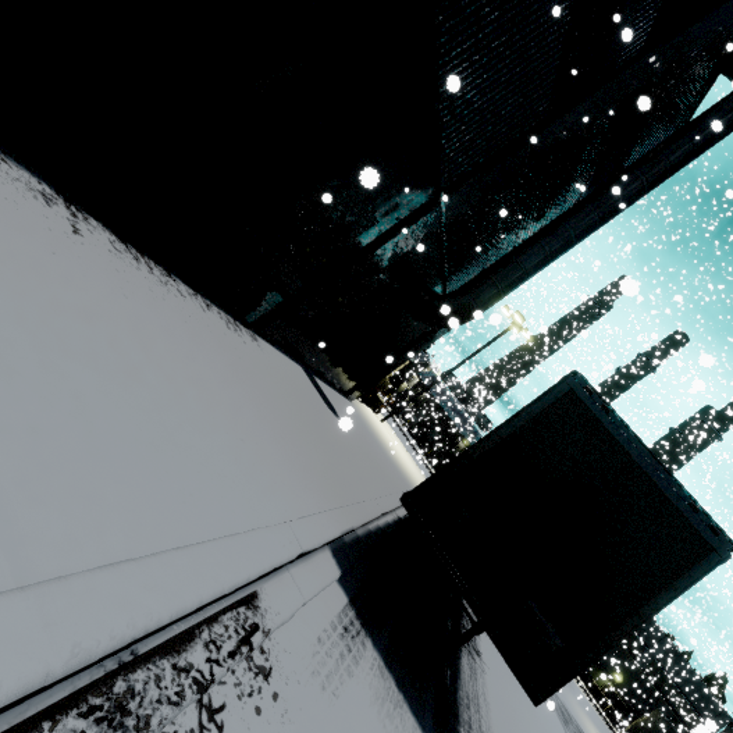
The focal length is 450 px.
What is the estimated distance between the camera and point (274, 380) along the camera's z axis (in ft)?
27.3

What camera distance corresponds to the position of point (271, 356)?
9525mm

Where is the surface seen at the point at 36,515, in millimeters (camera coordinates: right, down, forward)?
(-1497, 678, 2152)

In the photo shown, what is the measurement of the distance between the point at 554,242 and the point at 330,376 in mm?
7960

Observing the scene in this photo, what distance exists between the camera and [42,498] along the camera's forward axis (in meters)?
2.25

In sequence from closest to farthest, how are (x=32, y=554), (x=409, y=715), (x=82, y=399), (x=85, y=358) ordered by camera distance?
(x=32, y=554)
(x=82, y=399)
(x=85, y=358)
(x=409, y=715)

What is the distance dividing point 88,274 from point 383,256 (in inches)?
262

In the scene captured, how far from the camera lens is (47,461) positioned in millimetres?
2429

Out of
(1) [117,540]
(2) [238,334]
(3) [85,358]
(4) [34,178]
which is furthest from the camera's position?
(2) [238,334]

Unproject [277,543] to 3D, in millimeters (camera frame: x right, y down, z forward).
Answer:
(-770, 1556, 4026)

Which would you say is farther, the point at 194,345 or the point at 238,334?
the point at 238,334

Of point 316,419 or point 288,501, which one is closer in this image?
point 288,501

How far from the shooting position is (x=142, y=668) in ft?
7.76

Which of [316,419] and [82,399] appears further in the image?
[316,419]

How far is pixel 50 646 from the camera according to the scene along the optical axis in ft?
5.89

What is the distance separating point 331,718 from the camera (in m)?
3.63

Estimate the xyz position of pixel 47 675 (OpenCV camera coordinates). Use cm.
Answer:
(-117, 114, 175)

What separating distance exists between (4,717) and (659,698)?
180ft

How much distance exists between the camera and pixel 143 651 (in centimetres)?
244

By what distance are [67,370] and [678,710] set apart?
2565 inches

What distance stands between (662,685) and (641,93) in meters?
58.8

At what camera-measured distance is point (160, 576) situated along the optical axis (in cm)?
253

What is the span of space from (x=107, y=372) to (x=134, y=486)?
1.04 metres
